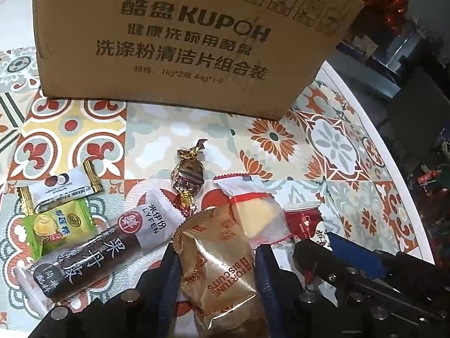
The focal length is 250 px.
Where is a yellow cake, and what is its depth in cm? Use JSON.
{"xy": [256, 213], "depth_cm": 16.7}
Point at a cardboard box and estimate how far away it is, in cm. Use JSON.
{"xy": [182, 29], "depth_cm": 13.8}
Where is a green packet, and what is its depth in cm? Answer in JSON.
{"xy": [63, 226], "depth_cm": 11.7}
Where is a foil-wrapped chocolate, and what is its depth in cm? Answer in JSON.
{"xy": [188, 173], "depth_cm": 16.2}
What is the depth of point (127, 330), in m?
0.062
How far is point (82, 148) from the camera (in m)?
0.158
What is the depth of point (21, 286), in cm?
9.8
